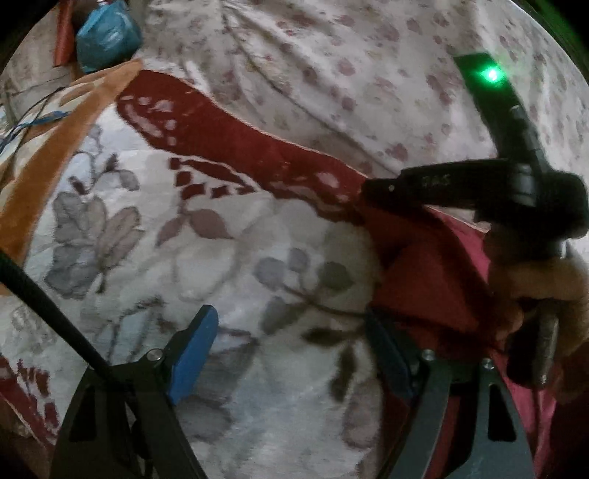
The estimated depth of the spot at (442, 118) from the camera is 22.9 cm.
The estimated depth of the blanket at (206, 258) from the camera is 17.0 cm.
The estimated depth of the spot at (291, 357) from the camera is 12.7 cm.
The estimated depth of the spot at (299, 132) from the camera is 30.1 cm.
The estimated depth of the spot at (426, 78) from the camera is 21.7 cm.
The estimated depth of the spot at (399, 116) from the camera is 24.9 cm.
The camera depth at the spot at (367, 148) is 28.2 cm.
